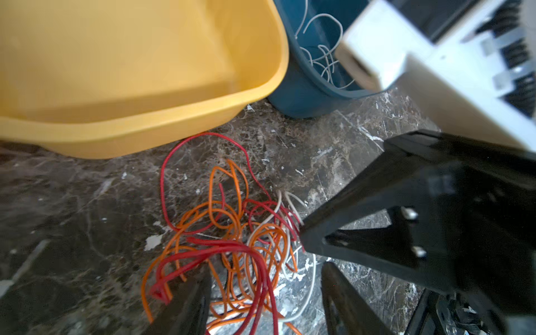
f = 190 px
The gap between the jaw tips and the yellow tray at column 121, row 76 is about 6.0in.
The gap between the jaw tips and the blue bin at column 306, row 97 is about 5.1in.
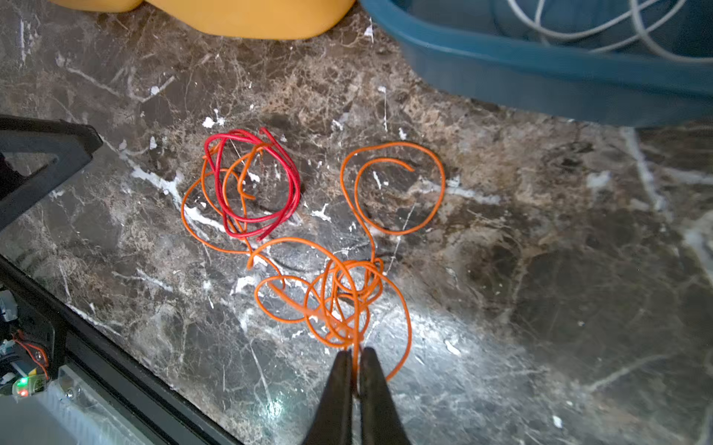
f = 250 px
The gap between the jaw tips and the blue bin at column 469, row 47 is about 4.1in.
